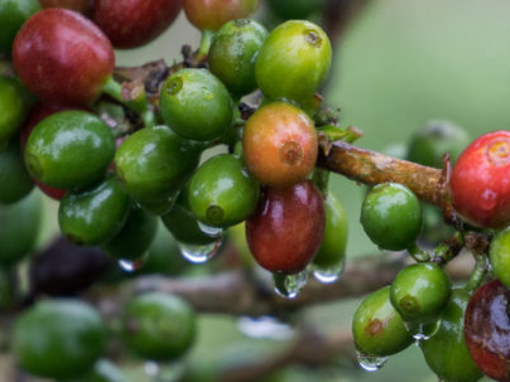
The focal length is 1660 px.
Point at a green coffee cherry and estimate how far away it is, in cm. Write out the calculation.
Location: (58, 338)
Edge pixels: (11, 348), (105, 328)
Apparent size = √((105 − 11)² + (348 − 328)²) = 96 px
Actual size ≈ 1.7 cm
Depth = focal length × actual size / apparent size = 1660 × 1.7 / 96 = 29.4 cm
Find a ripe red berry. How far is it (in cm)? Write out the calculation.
Location: (63, 57)
Edge pixels: (20, 29), (105, 82)
Apparent size = √((105 − 20)² + (82 − 29)²) = 100 px
Actual size ≈ 1.4 cm
Depth = focal length × actual size / apparent size = 1660 × 1.4 / 100 = 23.2 cm
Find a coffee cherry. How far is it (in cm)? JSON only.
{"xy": [500, 332], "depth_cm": 20.9}
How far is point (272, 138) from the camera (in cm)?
21.1
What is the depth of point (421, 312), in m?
0.21
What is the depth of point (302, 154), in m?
0.21
